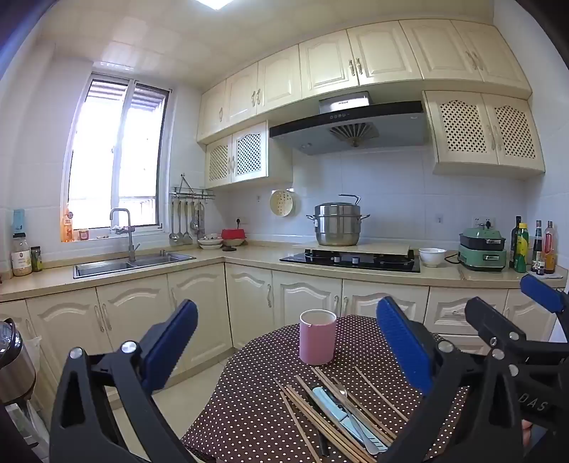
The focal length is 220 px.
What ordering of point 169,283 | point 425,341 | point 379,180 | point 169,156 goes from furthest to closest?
point 169,156 > point 379,180 > point 169,283 > point 425,341

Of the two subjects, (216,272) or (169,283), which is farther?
(216,272)

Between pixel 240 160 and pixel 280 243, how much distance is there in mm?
751

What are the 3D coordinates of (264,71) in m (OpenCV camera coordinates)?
(-0.156, -1.228, 1.265)

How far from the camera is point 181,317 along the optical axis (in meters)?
0.090

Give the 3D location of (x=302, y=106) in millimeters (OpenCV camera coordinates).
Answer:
(105, -836, 1215)

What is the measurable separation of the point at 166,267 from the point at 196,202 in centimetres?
89.5

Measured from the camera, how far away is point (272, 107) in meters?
1.256

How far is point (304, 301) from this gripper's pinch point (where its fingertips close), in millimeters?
999

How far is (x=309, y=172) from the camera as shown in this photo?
1.622m

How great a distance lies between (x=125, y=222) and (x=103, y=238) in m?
0.218

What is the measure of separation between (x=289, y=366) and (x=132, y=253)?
1307 millimetres

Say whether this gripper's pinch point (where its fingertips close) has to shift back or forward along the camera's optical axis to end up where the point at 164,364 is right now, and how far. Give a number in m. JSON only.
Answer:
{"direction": "back", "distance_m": 0.062}

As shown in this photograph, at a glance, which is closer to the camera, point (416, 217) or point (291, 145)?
point (416, 217)

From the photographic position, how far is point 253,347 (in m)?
0.504

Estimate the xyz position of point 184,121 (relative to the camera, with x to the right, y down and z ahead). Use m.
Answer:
(-0.904, -1.040, 1.602)

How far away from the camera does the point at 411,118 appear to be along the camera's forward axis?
2.663 feet

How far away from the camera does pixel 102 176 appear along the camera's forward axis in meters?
1.144

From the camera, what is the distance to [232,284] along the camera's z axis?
1.369 meters

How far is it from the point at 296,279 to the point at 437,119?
3.778 feet

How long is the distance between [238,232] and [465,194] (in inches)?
71.44

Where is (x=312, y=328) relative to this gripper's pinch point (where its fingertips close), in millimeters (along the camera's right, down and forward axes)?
(54, 149, 283)

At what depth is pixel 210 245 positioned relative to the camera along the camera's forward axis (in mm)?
1746

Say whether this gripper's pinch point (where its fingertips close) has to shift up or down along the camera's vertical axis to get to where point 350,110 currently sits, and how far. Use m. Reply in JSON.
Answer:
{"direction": "up", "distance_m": 0.661}

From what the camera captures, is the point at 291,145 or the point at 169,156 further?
the point at 169,156

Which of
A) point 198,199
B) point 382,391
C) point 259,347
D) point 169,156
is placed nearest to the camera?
point 382,391

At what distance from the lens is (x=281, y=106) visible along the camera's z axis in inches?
48.07
